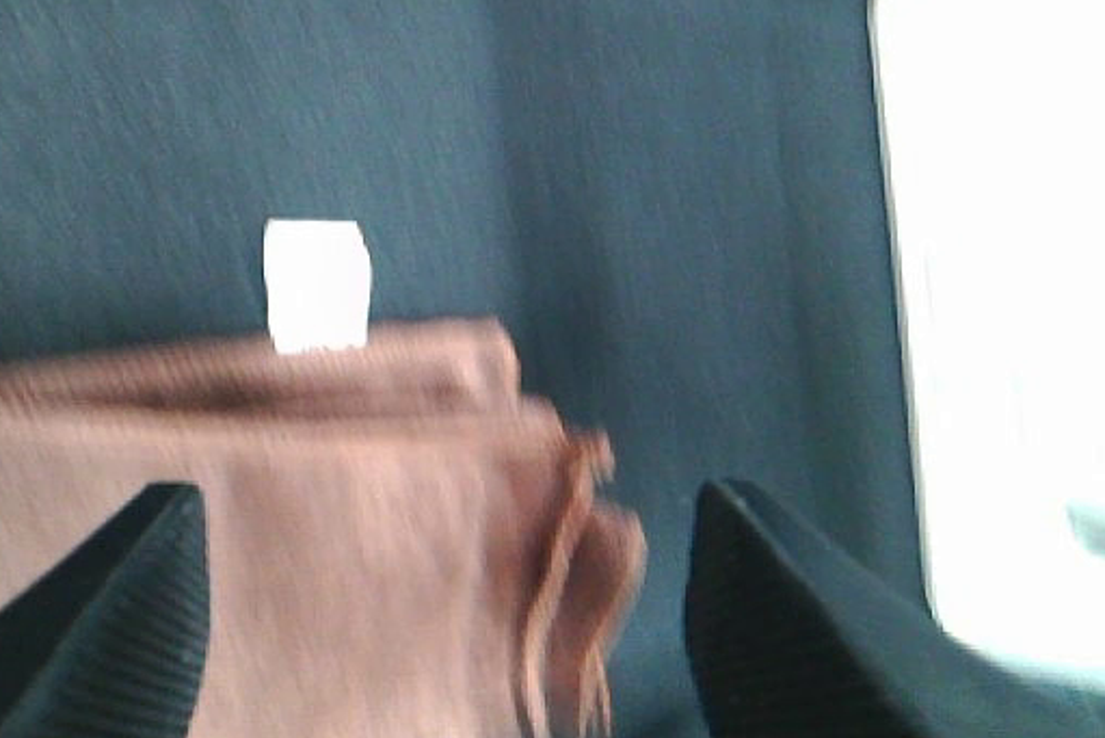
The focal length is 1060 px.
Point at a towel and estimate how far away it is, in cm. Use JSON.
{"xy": [424, 574], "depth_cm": 27.7}
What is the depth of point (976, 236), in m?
0.452
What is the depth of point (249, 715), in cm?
23.7
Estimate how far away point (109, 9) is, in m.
0.225
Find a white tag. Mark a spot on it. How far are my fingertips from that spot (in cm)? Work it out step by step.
Where the fingertips would meet: pixel (447, 558), depth ≈ 12.1 cm
White tag: pixel (314, 258), depth ≈ 25.6 cm
Ahead = object depth - fingertip depth = 25.6 - 12.1 = 13.5 cm
Right of the fingertips ≈ -3.2 cm
Down from the fingertips ≈ -3.6 cm
Straight-line distance = √(ahead² + right² + down²) = √(13.5² + (-3.2)² + (-3.6)²) = 14.3 cm
